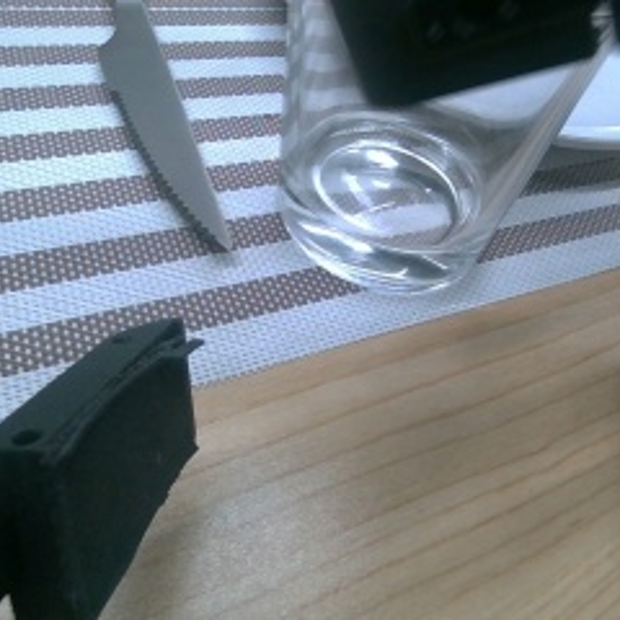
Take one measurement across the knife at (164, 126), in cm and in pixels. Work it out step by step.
Physical span: about 1.7 cm
Edge pixels: (135, 139), (185, 118)
Apparent span = sqrt((185 - 135)^2 + (139 - 118)^2) = 54 px
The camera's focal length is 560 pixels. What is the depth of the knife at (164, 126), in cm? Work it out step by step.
Depth = focal length * physical span / apparent span = 560 * 1.7 / 54 = 17.6 cm
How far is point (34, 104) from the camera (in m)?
0.17
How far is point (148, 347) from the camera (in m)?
0.08
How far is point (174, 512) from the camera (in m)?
0.11
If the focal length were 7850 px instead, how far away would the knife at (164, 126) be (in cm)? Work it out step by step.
Depth = focal length * physical span / apparent span = 7850 * 1.7 / 54 = 247.1 cm
